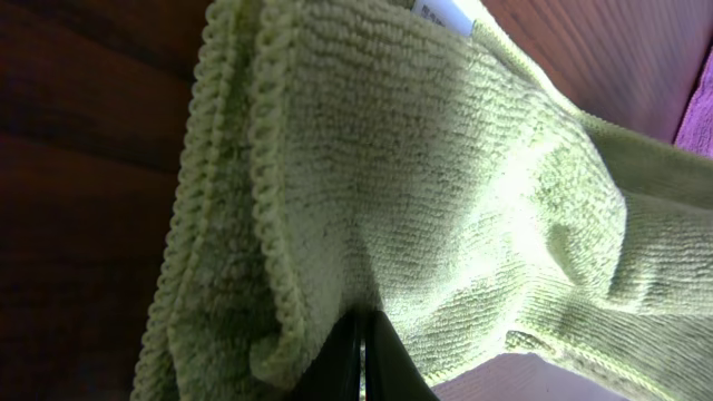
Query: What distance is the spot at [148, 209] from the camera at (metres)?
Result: 0.059 m
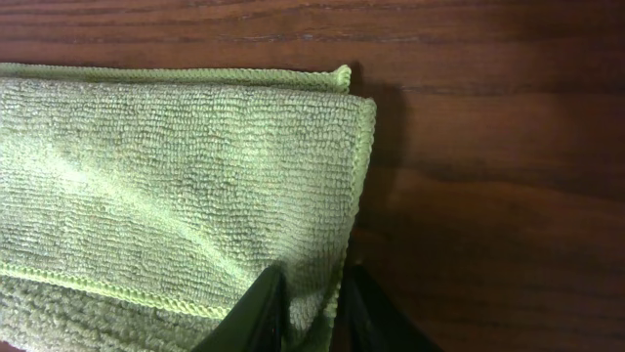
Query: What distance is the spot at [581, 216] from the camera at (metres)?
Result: 0.085 m
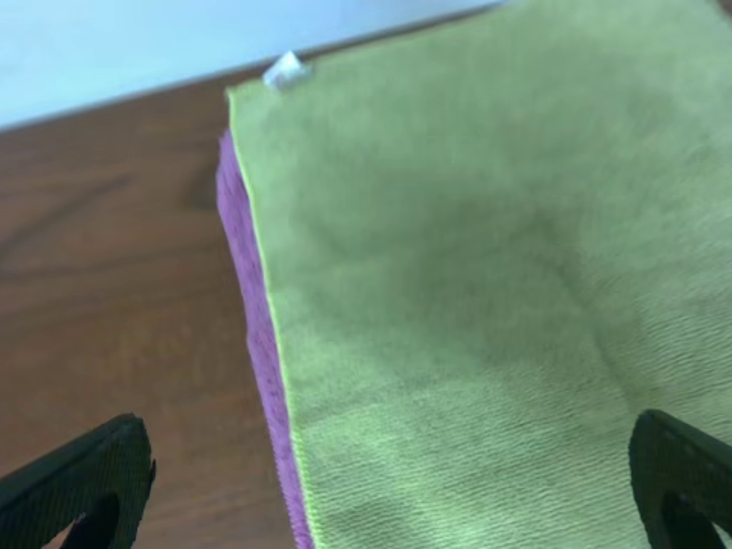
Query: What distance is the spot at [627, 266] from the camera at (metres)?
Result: 0.229 m
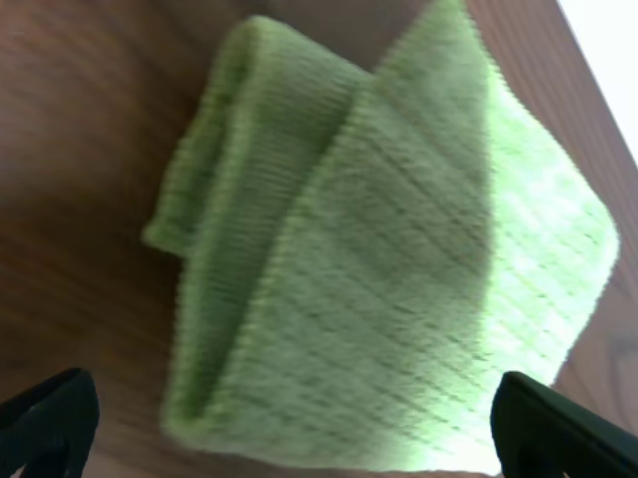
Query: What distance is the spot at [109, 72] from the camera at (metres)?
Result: 0.105 m
